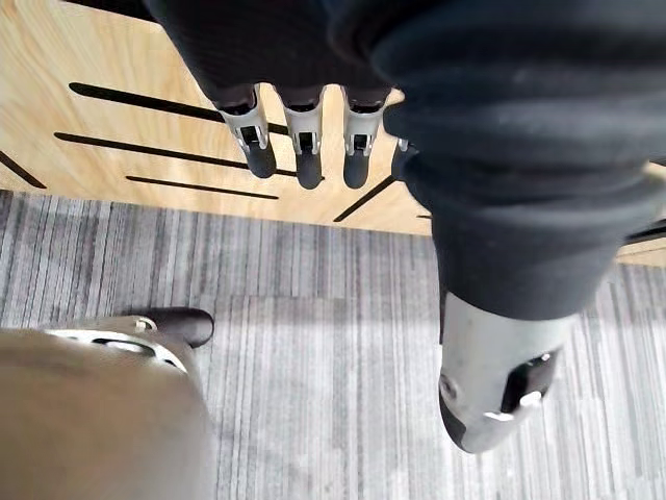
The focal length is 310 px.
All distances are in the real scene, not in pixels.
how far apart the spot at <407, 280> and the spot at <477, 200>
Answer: Approximately 69.1cm.
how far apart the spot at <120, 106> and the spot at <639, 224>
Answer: Approximately 35.8cm.
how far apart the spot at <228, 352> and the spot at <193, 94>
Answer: Approximately 45.0cm.
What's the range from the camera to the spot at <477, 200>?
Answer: Approximately 6.2cm.
